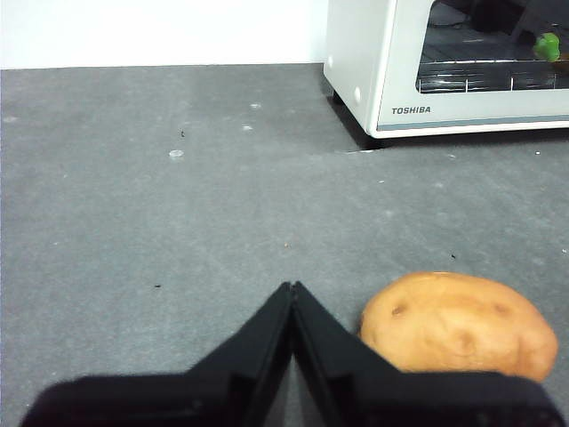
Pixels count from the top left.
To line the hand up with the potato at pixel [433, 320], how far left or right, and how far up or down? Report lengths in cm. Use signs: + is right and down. [+6.8, +4.7]
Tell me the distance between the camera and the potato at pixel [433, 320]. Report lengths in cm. 19.7
